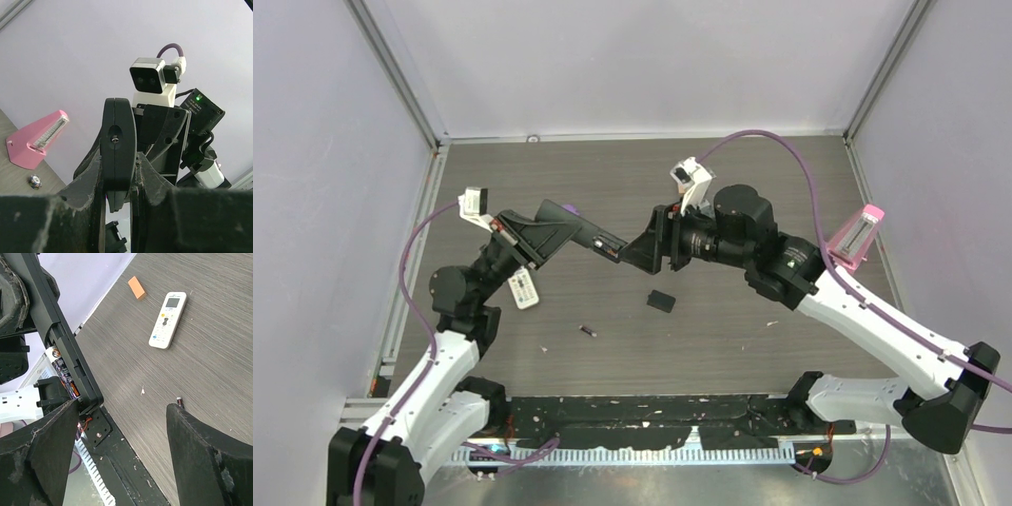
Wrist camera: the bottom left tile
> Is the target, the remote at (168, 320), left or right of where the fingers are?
Going by the photo, right.
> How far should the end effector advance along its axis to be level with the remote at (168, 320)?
Around 0.332 meters forward.
